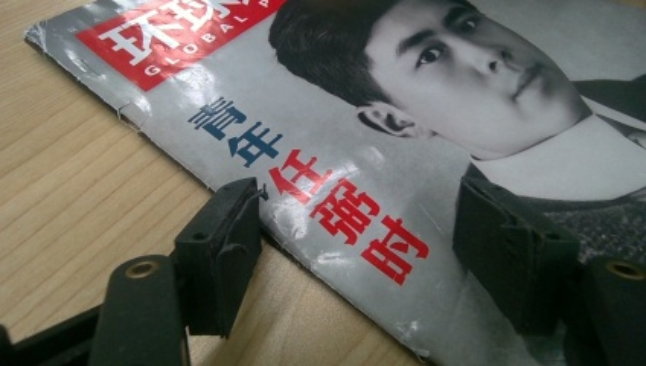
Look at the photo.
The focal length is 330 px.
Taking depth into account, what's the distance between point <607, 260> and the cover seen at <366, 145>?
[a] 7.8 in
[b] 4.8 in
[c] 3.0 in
c
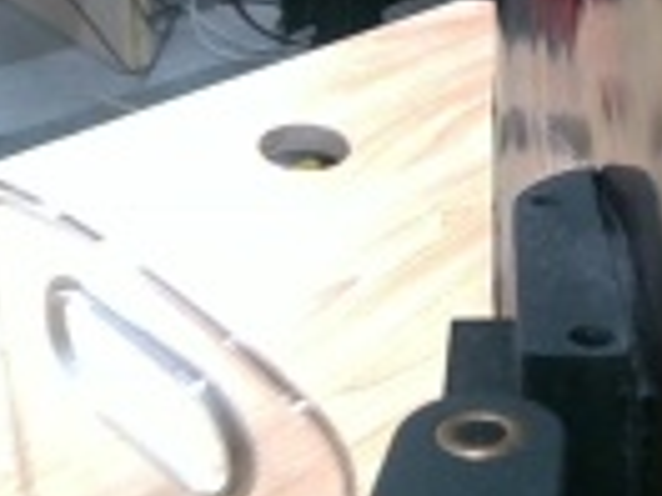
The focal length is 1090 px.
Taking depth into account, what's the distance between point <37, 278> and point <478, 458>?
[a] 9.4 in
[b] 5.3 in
a
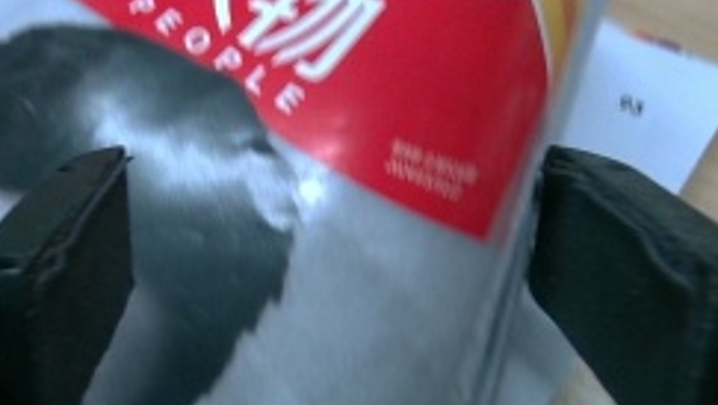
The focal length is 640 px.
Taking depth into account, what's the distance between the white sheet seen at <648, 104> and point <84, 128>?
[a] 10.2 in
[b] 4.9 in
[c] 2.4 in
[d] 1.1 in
b
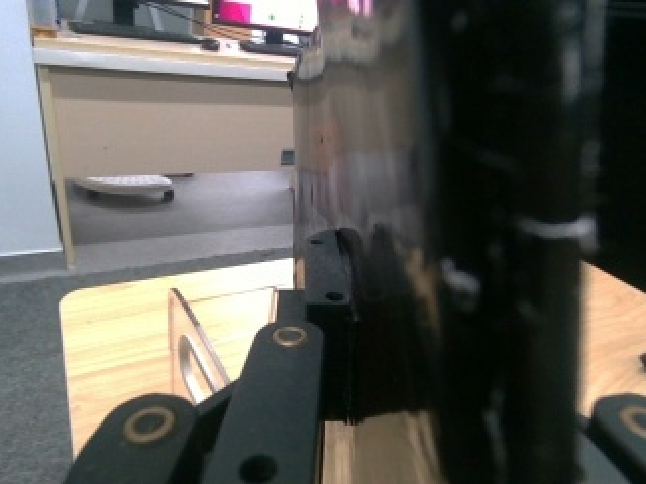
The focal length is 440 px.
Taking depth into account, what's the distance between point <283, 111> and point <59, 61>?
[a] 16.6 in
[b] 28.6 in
b
